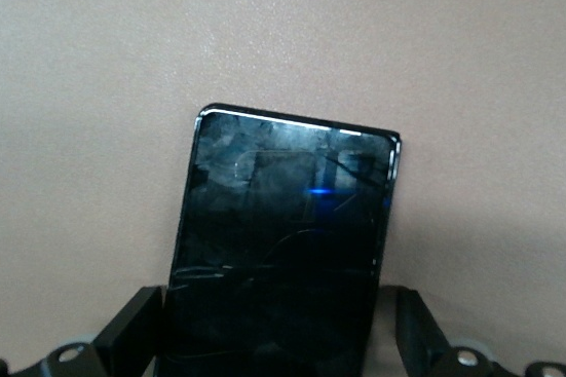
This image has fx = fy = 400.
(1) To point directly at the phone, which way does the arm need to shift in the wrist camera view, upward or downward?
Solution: up
